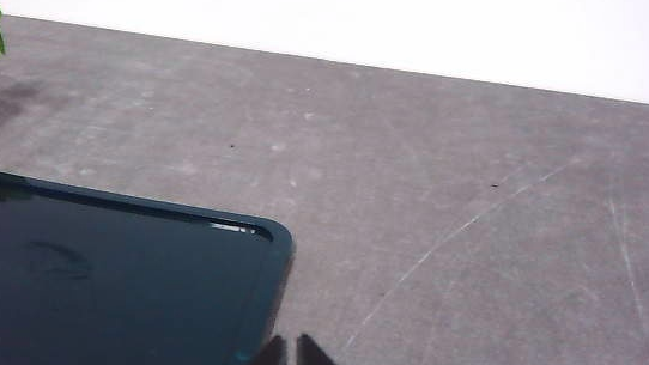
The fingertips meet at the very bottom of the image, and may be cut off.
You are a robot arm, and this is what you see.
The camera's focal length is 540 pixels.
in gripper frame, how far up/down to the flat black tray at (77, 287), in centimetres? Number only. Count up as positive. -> -7.1
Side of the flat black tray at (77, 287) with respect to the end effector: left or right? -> left
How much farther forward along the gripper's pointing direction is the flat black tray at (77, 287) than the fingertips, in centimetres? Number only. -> 16.2
